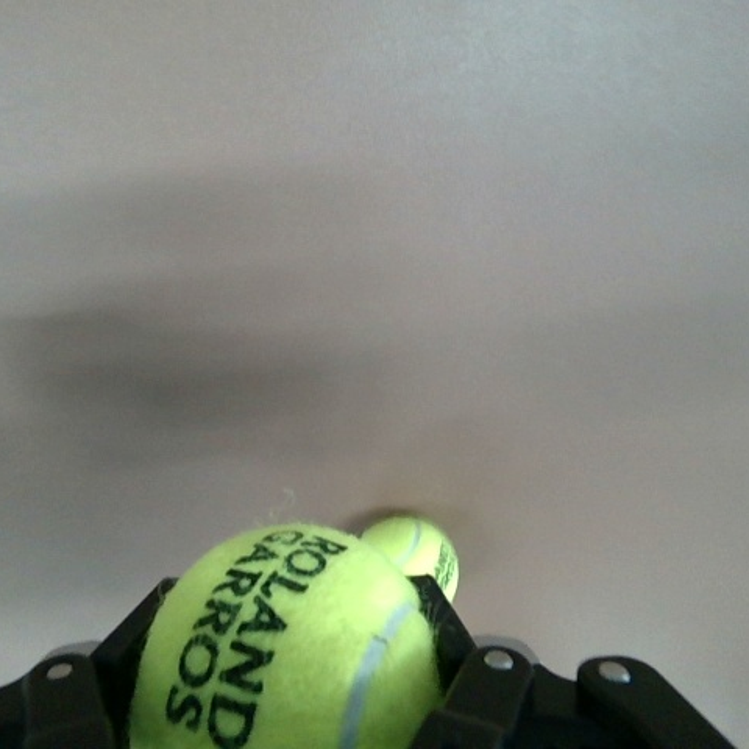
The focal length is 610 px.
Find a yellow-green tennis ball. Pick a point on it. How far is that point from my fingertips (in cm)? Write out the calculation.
Where the fingertips would meet: pixel (297, 596), depth ≈ 16.4 cm
Yellow-green tennis ball: pixel (291, 640), depth ≈ 10.0 cm
Forward = object depth - fingertip depth = 10.0 - 16.4 = -6.4 cm
Right of the fingertips ≈ 0.3 cm
Down from the fingertips ≈ -1.6 cm
Distance = √(forward² + right² + down²) = √((-6.4)² + 0.3² + (-1.6)²) = 6.6 cm
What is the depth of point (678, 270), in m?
0.340
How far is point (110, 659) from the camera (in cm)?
11.3
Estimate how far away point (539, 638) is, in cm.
45.0
